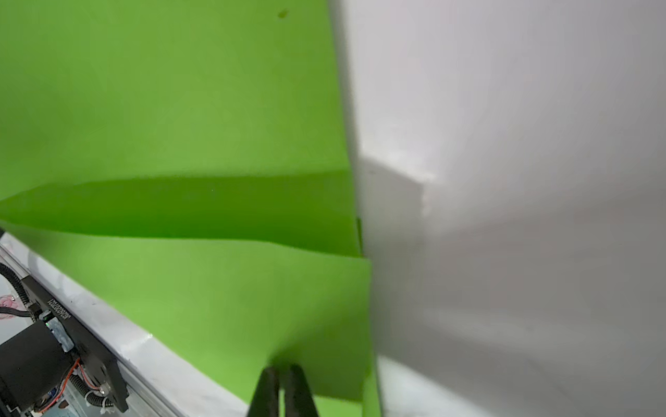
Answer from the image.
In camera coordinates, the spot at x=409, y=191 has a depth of 3.0 inches.
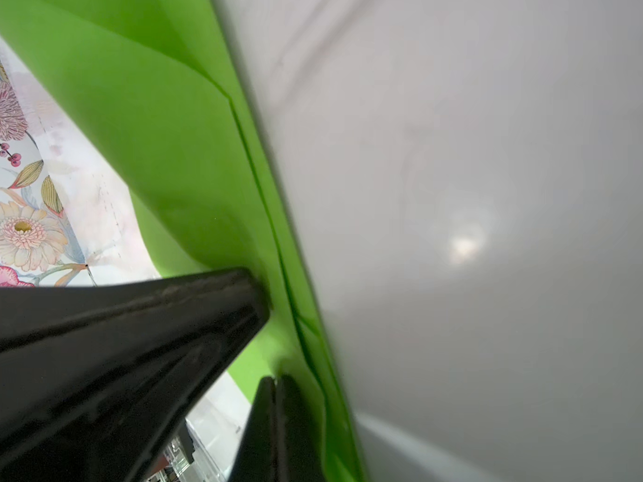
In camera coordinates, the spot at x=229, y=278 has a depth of 3.0 inches.
